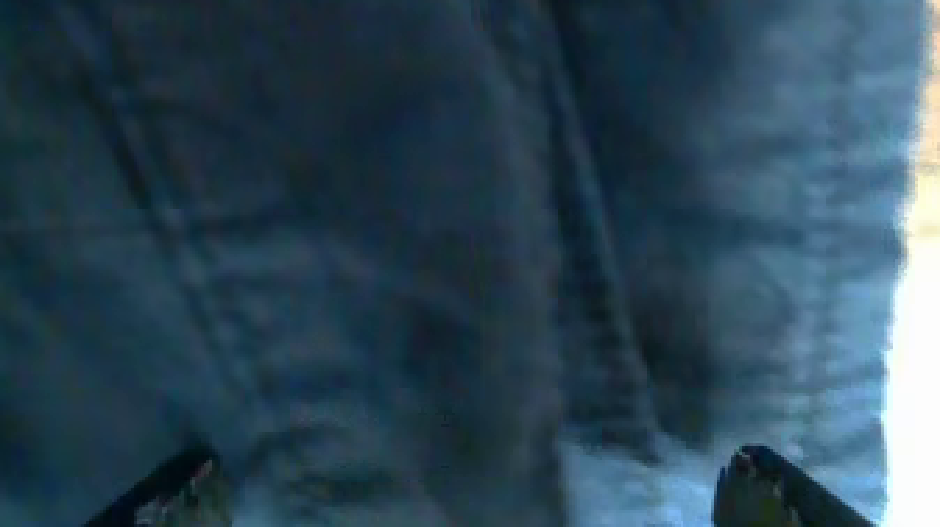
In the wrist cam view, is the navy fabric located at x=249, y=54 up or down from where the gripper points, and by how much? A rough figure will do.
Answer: I'd say 4 centimetres up.
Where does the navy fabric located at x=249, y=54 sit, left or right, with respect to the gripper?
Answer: Left, as far as I can tell.
